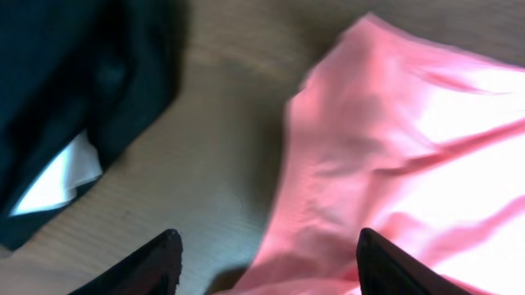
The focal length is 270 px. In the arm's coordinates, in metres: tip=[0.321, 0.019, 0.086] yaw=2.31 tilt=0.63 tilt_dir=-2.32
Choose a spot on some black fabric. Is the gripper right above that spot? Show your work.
Black fabric: pixel (90, 52)
Where the gripper would land: (271, 218)
Gap right in the image ≈ -0.102 m
Gap up in the image ≈ 0.096 m
Image right, in the arm's axes = (cos(yaw), sin(yaw)) = (cos(2.31), sin(2.31)) = (-0.674, 0.739)
Image up, in the arm's axes = (-sin(yaw), cos(yaw)) = (-0.739, -0.674)
Move = gap right × image right + gap up × image up = -0.102 × (-0.674, 0.739) + 0.096 × (-0.739, -0.674) = (-0.002, -0.140) m
New position = tip + move = (0.321, 0.019) + (-0.002, -0.140) = (0.319, -0.121) m
Length of the move = √((-0.002)² + (-0.140)²) = 0.140 m
Lined up (within 0.02 m)? 0.140 ≥ 0.02, so no
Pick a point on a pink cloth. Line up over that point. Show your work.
Pink cloth: pixel (404, 167)
Where the gripper would land: (271, 218)
Gap right in the image ≈ 0.094 m
Gap up in the image ≈ 0.036 m
Image right, in the arm's axes = (cos(yaw), sin(yaw)) = (cos(2.31), sin(2.31)) = (-0.674, 0.739)
Image up, in the arm's axes = (-sin(yaw), cos(yaw)) = (-0.739, -0.674)
Move = gap right × image right + gap up × image up = 0.094 × (-0.674, 0.739) + 0.036 × (-0.739, -0.674) = (-0.090, 0.045) m
New position = tip + move = (0.321, 0.019) + (-0.090, 0.045) = (0.231, 0.064) m
Length of the move = √((-0.090)² + 0.045²) = 0.101 m
Lined up before the move (within 0.02 m)? 0.101 ≥ 0.02, so no
